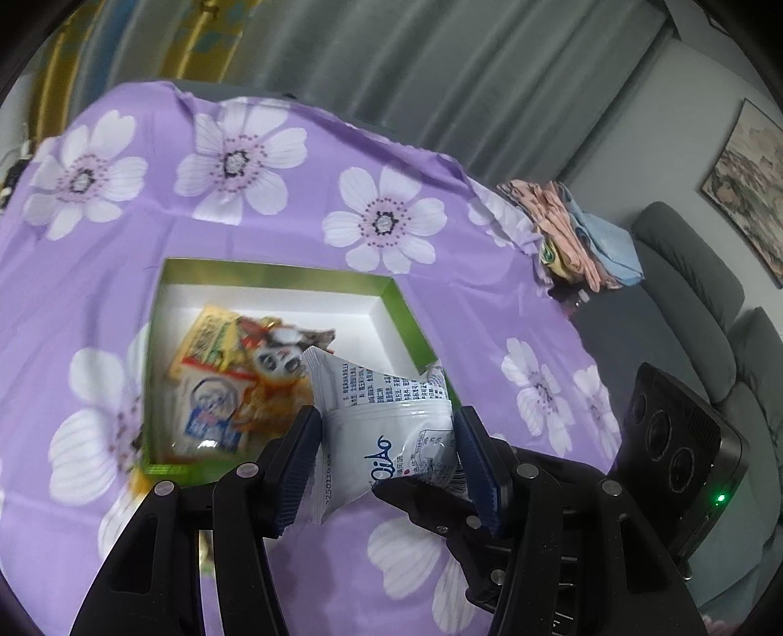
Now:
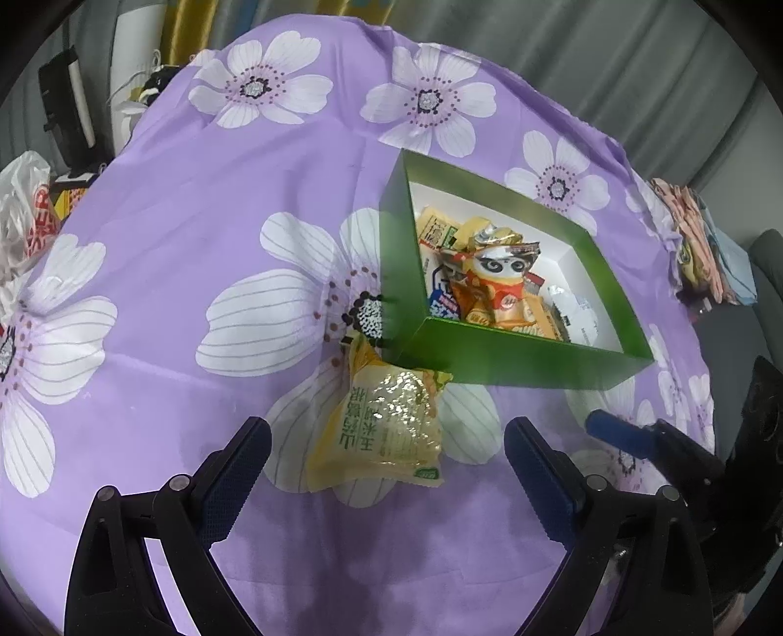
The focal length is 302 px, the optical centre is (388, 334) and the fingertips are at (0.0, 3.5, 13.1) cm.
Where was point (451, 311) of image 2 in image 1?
[210, 426]
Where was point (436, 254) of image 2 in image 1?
[200, 367]
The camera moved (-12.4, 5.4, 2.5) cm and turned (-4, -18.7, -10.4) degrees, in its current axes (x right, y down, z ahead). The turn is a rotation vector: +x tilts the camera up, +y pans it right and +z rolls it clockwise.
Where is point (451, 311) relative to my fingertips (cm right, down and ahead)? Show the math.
Match in image 1: (210, 426)
Lens distortion: too large to triangulate
Depth ≈ 21.7 cm
Right of the camera = (x - centre x) * depth / focal length = (451 - 388) * 21.7 / 302 = 4.5 cm
Down from the camera = (y - centre y) * depth / focal length = (311 - 334) * 21.7 / 302 = -1.7 cm
Offset = (right, down, depth) - fingertips = (4.5, -1.7, 21.7) - (0.0, 3.5, 13.1) = (4.5, -5.2, 8.6) cm
Between the fingers? no
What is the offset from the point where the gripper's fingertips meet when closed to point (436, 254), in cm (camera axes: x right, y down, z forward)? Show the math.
Match in image 1: (200, 367)
Lens distortion: too large to triangulate
Depth ≈ 22.7 cm
Right of the camera ≈ 3.7 cm
Down from the camera ≈ -6.2 cm
Offset = (right, down, depth) - fingertips = (3.7, -6.2, 22.7) - (0.0, 3.5, 13.1) = (3.7, -9.7, 9.6) cm
Between the fingers? no
